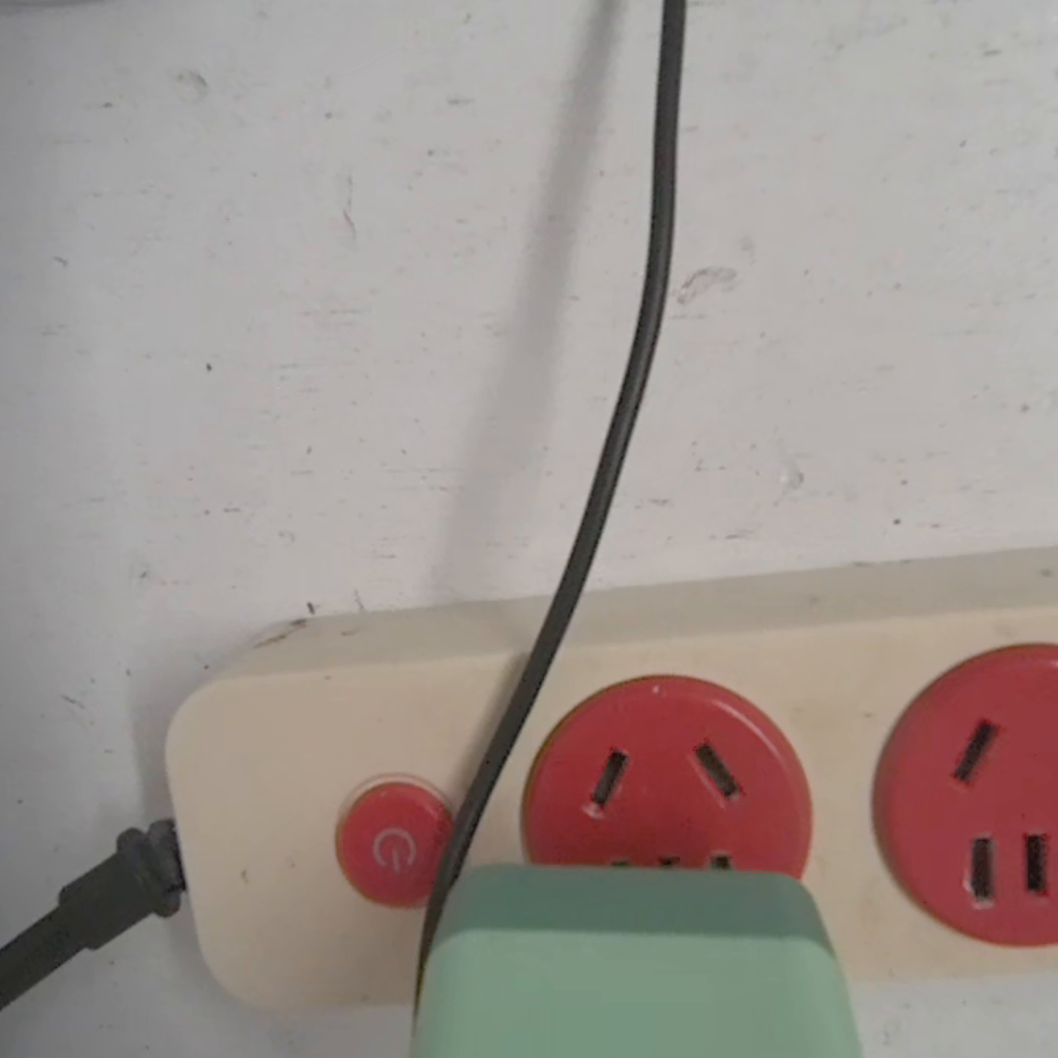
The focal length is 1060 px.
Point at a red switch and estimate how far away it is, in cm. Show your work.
Pixel: (394, 832)
Endpoints: (367, 899), (415, 780)
Span in the image = √((415 - 367)² + (899 - 780)²) = 128 px
True span ≈ 1.7 cm
Depth = focal length × true span / span in the image = 1060 × 1.7 / 128 = 14.1 cm
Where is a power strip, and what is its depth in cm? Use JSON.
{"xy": [320, 747], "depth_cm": 13.7}
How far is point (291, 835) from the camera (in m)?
0.14
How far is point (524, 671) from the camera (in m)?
0.13
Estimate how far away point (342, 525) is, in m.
0.16
